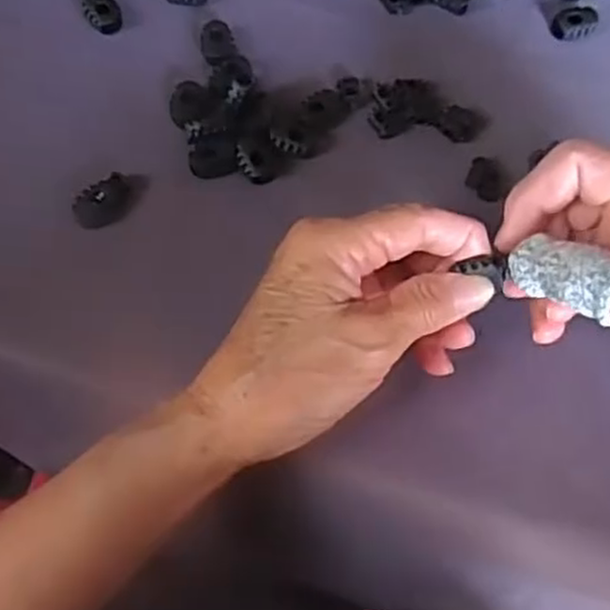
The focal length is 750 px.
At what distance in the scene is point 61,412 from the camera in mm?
354

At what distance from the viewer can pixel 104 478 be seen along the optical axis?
0.839 feet

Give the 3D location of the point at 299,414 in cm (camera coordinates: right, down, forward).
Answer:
(-0.2, 3.7, 26.1)

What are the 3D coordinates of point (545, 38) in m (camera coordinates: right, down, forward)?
(0.123, -0.137, 0.388)

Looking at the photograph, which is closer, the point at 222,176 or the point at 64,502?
the point at 64,502

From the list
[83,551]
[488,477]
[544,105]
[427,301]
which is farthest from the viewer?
[544,105]

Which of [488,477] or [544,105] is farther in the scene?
[544,105]

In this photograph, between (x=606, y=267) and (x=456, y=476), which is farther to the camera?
(x=456, y=476)

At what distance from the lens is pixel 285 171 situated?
354 mm

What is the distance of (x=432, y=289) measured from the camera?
11.35 inches

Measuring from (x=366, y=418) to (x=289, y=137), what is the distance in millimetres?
134

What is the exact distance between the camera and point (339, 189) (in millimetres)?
357

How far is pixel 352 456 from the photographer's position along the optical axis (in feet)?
1.111

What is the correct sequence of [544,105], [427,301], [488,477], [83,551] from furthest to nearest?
[544,105], [488,477], [427,301], [83,551]

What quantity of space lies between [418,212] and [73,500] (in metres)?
0.162

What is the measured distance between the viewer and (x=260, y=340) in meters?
0.264

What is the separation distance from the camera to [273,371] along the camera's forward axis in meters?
0.260

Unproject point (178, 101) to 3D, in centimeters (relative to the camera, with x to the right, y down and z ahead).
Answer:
(-6.1, -9.8, 35.6)

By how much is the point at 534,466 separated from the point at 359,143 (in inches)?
6.51

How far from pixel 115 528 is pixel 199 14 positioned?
256 mm

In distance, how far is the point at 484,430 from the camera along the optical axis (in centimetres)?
33.2

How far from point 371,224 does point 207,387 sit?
8.5 cm
